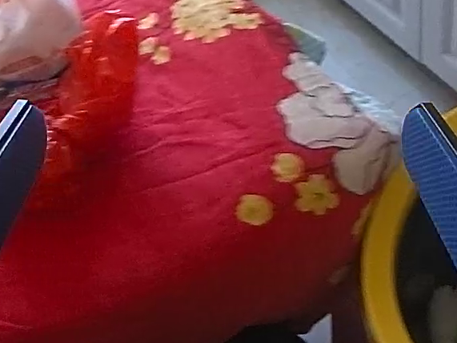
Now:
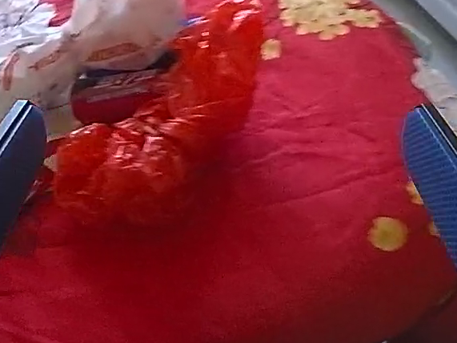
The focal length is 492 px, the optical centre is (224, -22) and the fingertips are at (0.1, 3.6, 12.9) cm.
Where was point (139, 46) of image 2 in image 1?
[42, 58]
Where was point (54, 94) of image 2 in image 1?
out of view
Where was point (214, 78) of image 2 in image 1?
[96, 78]
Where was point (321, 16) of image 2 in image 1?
[205, 22]
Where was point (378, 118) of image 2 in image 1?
[249, 108]
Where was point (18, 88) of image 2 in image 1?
out of view
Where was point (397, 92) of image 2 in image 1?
[268, 84]
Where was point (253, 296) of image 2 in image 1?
[134, 267]
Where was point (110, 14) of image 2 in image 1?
[13, 32]
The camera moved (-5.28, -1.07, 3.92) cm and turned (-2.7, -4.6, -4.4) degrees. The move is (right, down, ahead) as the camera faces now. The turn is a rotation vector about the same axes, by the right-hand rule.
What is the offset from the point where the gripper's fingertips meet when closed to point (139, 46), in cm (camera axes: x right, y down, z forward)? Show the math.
Match in image 1: (42, 58)
Lens distortion: too large to triangulate
Estimated depth ~ 30.2 cm
Right of the camera = (x - centre x) * depth / focal length = (139 - 224) * 30.2 / 492 = -5.2 cm
Down from the camera = (y - centre y) * depth / focal length = (46 - (-22)) * 30.2 / 492 = 4.2 cm
From the fingertips = (right, down, depth) - fingertips = (-5.2, 4.2, 30.2) - (0.1, 3.6, 12.9) = (-5.3, 0.6, 17.3) cm
If I closed now, would that point be between the fingertips? no
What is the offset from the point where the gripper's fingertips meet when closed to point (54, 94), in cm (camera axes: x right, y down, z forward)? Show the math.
Match in image 1: out of view, so can't triangulate
Estimated depth ~ 30.3 cm
Right of the camera ~ -11.1 cm
Down from the camera ~ 7.6 cm
From the fingertips = (right, down, depth) - fingertips = (-11.1, 7.6, 30.3) - (0.1, 3.6, 12.9) = (-11.2, 4.0, 17.4) cm
If I closed now, would that point be between the fingertips? no
